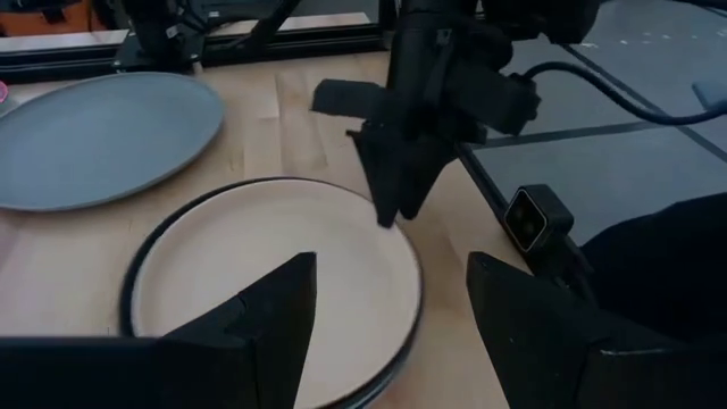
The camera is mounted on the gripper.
Q: Range to the spot at (59, 210)?
A: Depth: 34.9 cm.
Q: Give the depth of the spot at (620, 55) relative to the camera.
A: 266.0 cm from the camera.
Q: So how far away from us is the spot at (407, 35) in this picture?
A: Around 24.7 cm.
Q: Which would the camera see as farther away: the spot at (590, 52) or the spot at (283, 353)?
A: The spot at (590, 52), it's more distant.
